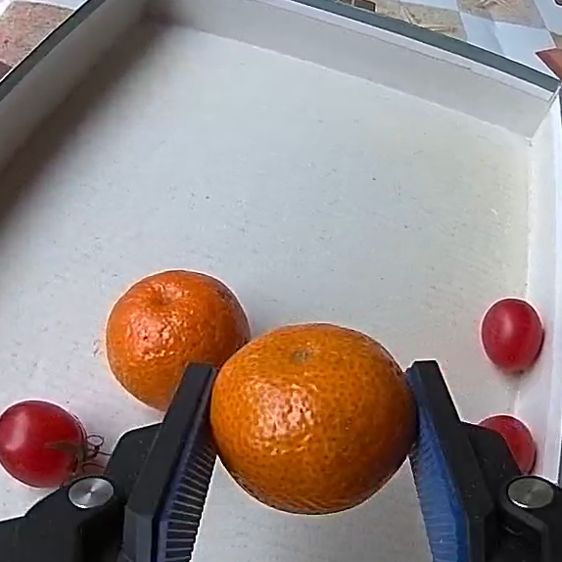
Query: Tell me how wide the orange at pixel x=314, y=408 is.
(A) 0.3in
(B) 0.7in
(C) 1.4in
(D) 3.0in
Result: C
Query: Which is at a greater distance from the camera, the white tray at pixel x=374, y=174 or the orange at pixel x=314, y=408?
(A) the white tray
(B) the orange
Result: A
